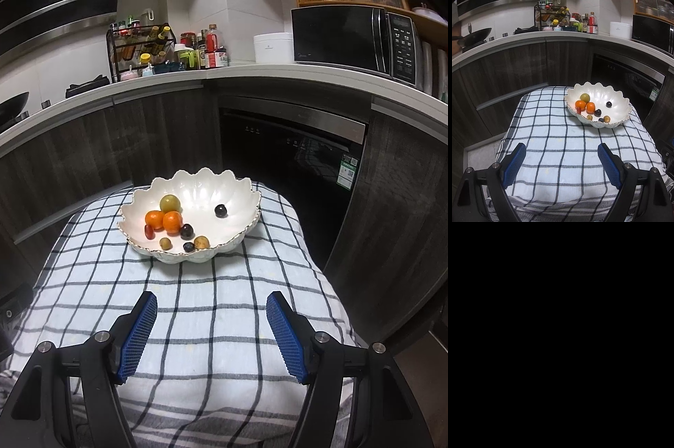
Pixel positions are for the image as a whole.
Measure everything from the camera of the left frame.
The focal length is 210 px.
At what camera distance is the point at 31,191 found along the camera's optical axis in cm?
52.6

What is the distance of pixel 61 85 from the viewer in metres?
0.58

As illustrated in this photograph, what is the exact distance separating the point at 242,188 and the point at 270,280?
0.713 ft

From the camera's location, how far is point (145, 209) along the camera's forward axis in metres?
0.46

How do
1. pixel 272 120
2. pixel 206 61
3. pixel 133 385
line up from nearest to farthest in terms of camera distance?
pixel 133 385, pixel 272 120, pixel 206 61

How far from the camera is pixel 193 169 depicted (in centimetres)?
91.9

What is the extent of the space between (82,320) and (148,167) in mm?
653

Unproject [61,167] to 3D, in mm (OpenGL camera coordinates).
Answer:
(-566, 213, -573)

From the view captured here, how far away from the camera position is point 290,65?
1.339 ft

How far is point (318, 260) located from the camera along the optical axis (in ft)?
2.19

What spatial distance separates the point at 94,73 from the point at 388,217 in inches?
47.67

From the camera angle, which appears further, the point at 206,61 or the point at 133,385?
the point at 206,61

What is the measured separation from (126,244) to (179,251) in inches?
5.10

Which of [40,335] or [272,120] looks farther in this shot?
[272,120]

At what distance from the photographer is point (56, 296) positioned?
30.0cm

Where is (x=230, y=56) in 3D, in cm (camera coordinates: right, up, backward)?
(4.6, 78.0, -76.1)

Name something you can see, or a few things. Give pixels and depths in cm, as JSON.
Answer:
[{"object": "green-yellow round fruit", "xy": [170, 203], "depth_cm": 45.5}, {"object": "white scalloped bowl", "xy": [208, 192], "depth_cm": 50.9}, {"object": "built-in oven", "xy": [291, 151], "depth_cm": 59.3}, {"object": "checked cloth", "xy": [208, 293], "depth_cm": 32.0}]

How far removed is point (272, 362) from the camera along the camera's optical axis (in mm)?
223
